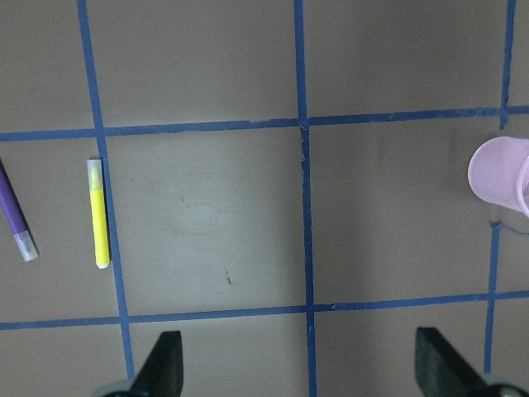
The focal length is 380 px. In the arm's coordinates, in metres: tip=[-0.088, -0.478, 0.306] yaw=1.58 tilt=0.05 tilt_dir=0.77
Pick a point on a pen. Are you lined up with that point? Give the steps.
Pen: at (92, 165)
Going straight down, the gripper lands at: (270, 208)
Error right in the picture ≈ -0.208 m
Error up in the picture ≈ 0.059 m
Picture right, in the arm's axes = (cos(yaw), sin(yaw)) = (cos(1.58), sin(1.58)) = (-0.009, 1.000)
Picture up, in the arm's axes = (-sin(yaw), cos(yaw)) = (-1.000, -0.009)
Move = error right × picture right + error up × picture up = -0.208 × (-0.009, 1.000) + 0.059 × (-1.000, -0.009) = (-0.057, -0.209) m
Target = tip + move = (-0.088, -0.478) + (-0.057, -0.209) = (-0.145, -0.687) m
Distance to move = √((-0.057)² + (-0.209)²) = 0.217 m
Lined up (within 0.02 m)? 0.217 ≥ 0.02, so no
